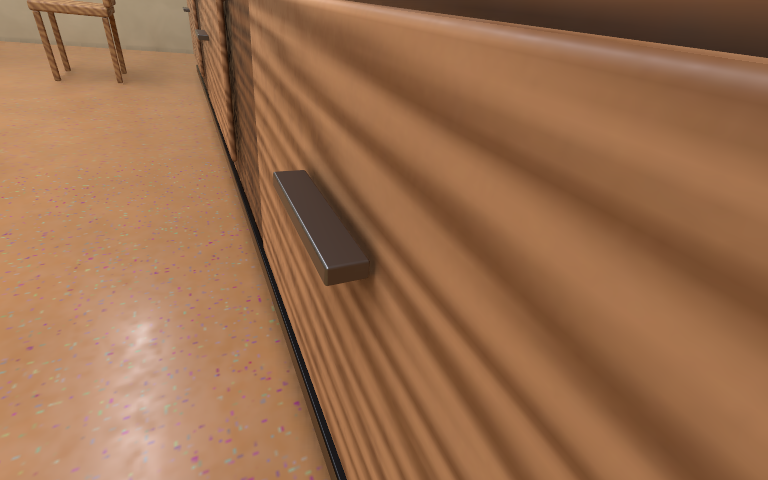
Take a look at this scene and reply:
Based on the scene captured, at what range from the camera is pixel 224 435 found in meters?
0.724

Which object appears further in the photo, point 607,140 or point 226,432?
point 226,432

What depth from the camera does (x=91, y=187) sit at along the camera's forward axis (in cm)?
147.0

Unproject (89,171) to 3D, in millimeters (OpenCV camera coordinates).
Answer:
(-1254, -292, 1582)

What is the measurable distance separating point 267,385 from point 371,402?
539mm

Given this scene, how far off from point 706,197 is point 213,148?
2168 mm

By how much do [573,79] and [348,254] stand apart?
0.711 feet

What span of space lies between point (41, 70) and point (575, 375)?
4.140 metres

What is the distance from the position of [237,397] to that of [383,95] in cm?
75.7

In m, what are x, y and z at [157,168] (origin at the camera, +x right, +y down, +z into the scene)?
(-1.028, -0.324, 1.686)

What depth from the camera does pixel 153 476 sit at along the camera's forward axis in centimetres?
65.0

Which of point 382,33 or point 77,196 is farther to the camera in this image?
point 77,196

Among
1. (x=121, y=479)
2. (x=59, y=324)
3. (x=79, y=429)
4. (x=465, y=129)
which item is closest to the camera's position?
(x=465, y=129)

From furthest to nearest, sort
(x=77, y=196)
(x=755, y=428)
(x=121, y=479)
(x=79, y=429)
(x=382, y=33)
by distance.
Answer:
(x=77, y=196) > (x=79, y=429) > (x=121, y=479) > (x=382, y=33) > (x=755, y=428)

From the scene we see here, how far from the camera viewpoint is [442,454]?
258 millimetres

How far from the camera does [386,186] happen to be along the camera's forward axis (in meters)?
0.278

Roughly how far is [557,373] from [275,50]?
21.57 inches

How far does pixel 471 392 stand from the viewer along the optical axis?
0.217m

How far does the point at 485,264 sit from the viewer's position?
0.190m

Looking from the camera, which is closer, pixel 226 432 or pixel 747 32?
pixel 747 32

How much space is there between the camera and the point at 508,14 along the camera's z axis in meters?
0.198

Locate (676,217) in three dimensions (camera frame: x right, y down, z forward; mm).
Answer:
(87, -7, 110)

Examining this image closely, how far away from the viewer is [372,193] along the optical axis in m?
0.302
